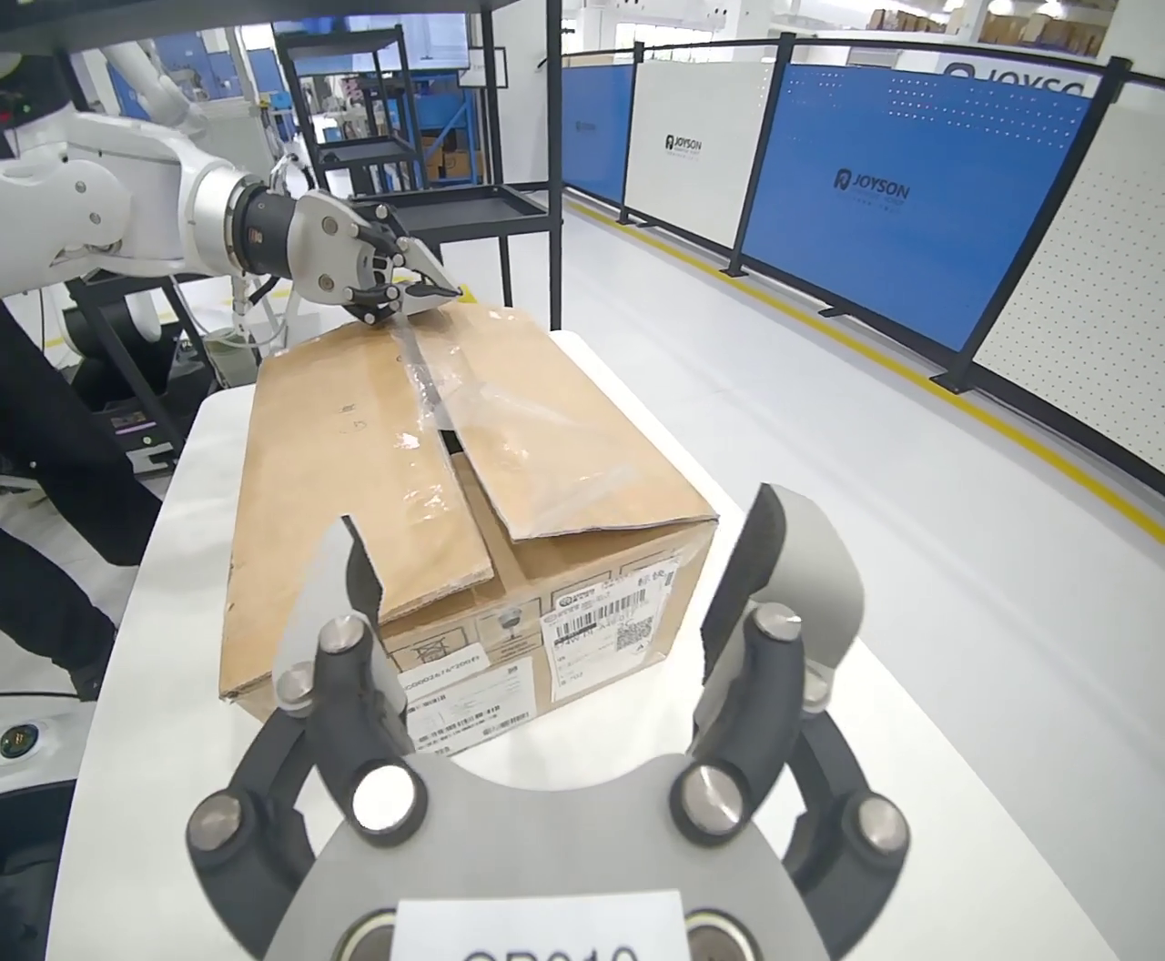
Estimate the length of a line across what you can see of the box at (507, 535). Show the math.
True span ≈ 26.9 cm
Edge pixels: (240, 494), (701, 565)
Apparent span = sqrt((701 - 240)^2 + (565 - 494)^2) = 466 px
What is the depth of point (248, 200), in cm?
30.5
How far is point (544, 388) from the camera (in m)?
0.318
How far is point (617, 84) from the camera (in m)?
2.977
